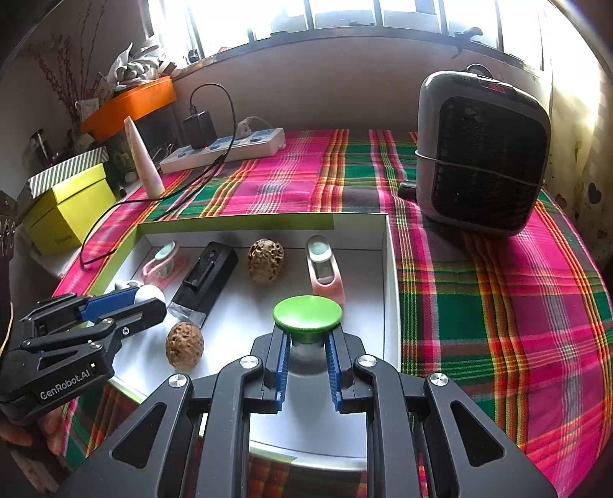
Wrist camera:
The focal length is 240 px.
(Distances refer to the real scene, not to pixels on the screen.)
(1) Can you estimate how far the point at <491, 238> is from the point at <267, 109>? Roughly is fine.
Solution: 49 centimeters
(2) Give me the range from the camera to the point at <467, 132>. Roughly is fine.
Solution: 12 centimeters
(3) The point at <463, 109> is how far from the point at <117, 241>? Roughly is fine.
Solution: 41 centimeters
(4) From where the camera is, is the point at <117, 241> the more distant one compared to the point at <267, 109>?
Solution: No
